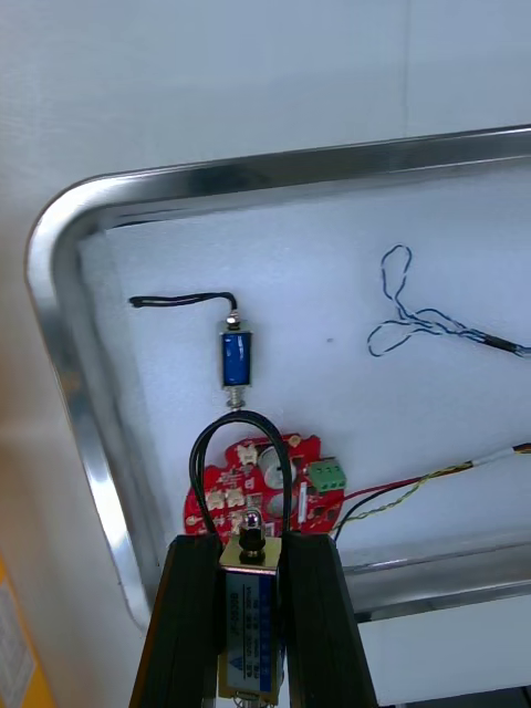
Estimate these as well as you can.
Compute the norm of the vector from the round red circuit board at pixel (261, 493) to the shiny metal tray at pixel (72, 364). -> roughly 11.9 centimeters
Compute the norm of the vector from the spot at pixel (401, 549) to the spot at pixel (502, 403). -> roughly 11.2 centimeters
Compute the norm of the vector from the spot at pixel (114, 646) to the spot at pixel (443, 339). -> roughly 28.7 centimeters
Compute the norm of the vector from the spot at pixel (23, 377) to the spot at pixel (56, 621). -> roughly 17.0 centimeters
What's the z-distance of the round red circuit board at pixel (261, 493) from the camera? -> roughly 23.3 centimeters
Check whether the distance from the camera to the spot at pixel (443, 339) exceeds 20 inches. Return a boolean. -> false
